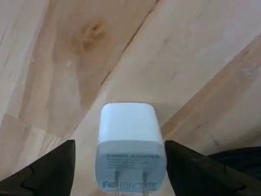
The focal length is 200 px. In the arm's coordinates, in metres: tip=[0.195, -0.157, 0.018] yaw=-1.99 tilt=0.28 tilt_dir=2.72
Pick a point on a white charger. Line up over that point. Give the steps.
White charger: pixel (128, 149)
Where the gripper would land: (121, 149)
Gap right in the picture: about 0.001 m
Gap up in the picture: about 0.017 m
Picture right, in the arm's axes = (cos(yaw), sin(yaw)) = (cos(-1.99), sin(-1.99)) = (-0.407, -0.913)
Picture up, in the arm's axes = (-sin(yaw), cos(yaw)) = (0.913, -0.407)
Move = gap right * picture right + gap up * picture up = 0.001 * (-0.407, -0.913) + 0.017 * (0.913, -0.407) = (0.015, -0.008) m
Target = tip + move = (0.195, -0.157) + (0.015, -0.008) = (0.210, -0.165) m
Length of the move = sqrt(0.015^2 + (-0.008)^2) = 0.017 m
Lined up before the move (within 0.02 m)? 0.017 < 0.02, so yes
